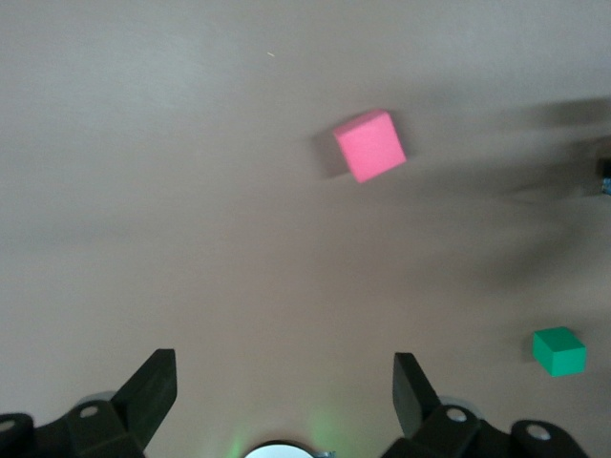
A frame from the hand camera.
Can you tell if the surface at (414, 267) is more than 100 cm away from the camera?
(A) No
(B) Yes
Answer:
A
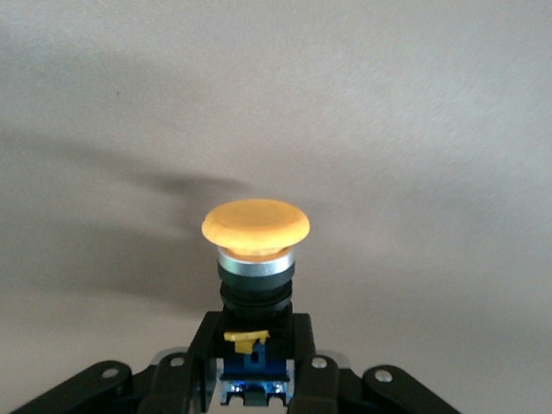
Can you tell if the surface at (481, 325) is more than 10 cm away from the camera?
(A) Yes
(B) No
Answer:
A
